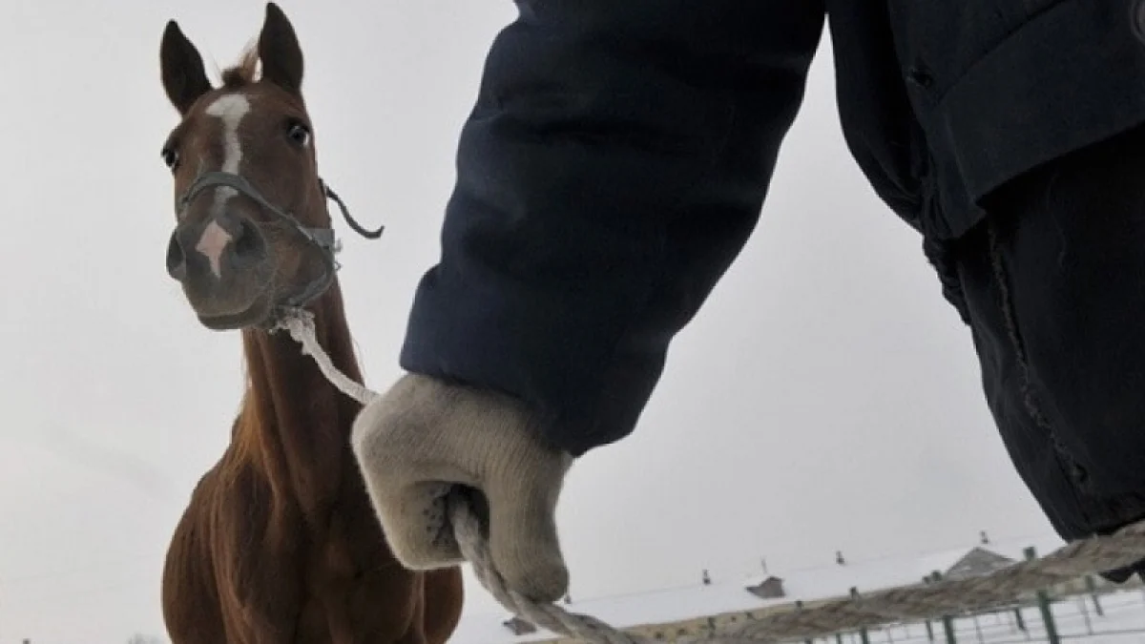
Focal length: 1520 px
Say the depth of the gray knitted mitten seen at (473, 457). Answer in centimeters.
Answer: Around 76.3 centimeters.
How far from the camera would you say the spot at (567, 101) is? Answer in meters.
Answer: Around 0.780 meters.
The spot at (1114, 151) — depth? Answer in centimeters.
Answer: Around 72.1 centimeters.
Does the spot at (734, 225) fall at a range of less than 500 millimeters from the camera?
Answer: Nope.
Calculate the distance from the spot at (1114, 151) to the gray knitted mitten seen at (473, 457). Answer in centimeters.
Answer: Around 34.4 centimeters.
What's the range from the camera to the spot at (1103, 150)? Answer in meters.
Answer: Around 0.722 meters.
